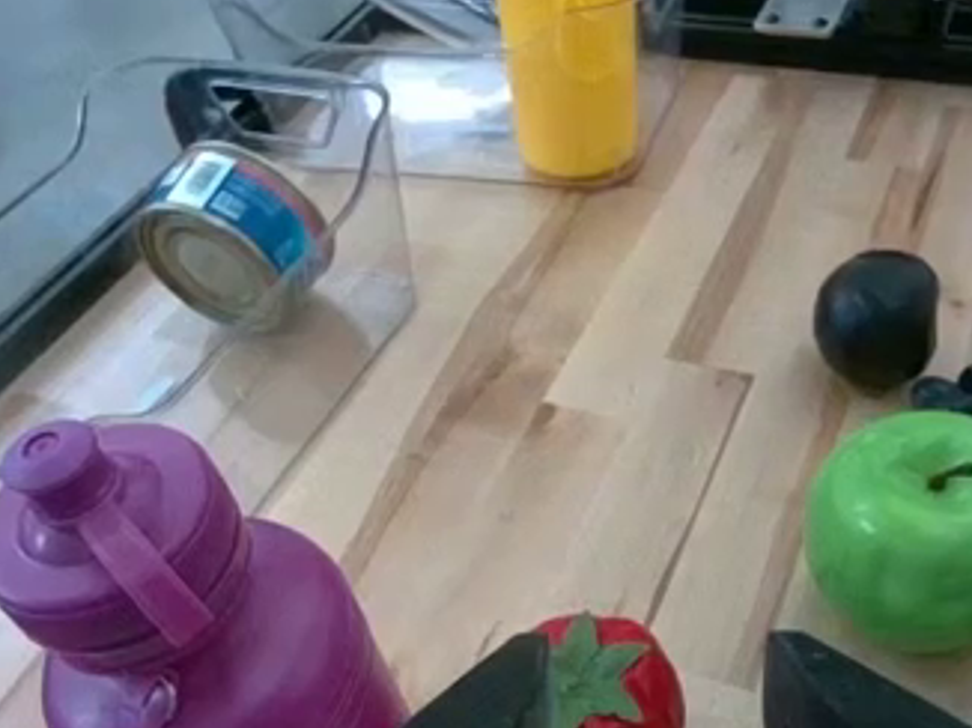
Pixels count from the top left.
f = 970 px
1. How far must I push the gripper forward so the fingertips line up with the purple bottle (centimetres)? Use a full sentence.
Ignoring sideways offset, the purple bottle is ahead of the fingertips along the gripper's pointing direction by 7.3 cm.
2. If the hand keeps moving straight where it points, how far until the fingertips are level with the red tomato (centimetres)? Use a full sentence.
To be level with the red tomato, the gripper must still advance 15.0 cm.
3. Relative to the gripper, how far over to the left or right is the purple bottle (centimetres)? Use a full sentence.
The lateral offset of the purple bottle from the gripper fingertips is 8.1 cm to the left.
